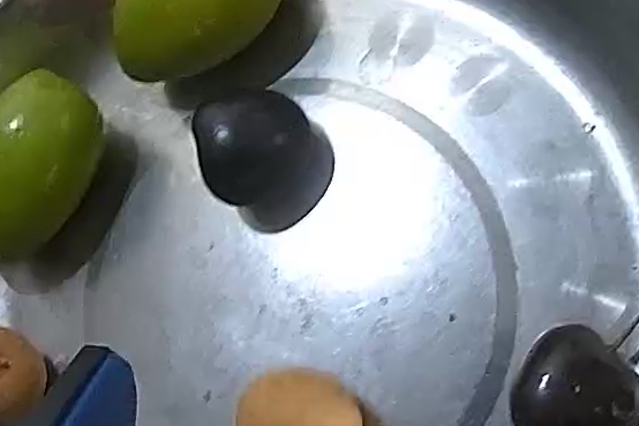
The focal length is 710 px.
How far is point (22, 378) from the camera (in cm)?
15.5
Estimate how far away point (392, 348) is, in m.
0.155
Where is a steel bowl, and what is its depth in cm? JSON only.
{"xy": [525, 89], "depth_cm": 16.6}
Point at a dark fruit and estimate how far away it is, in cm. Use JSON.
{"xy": [255, 141], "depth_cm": 15.6}
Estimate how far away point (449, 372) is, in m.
0.151
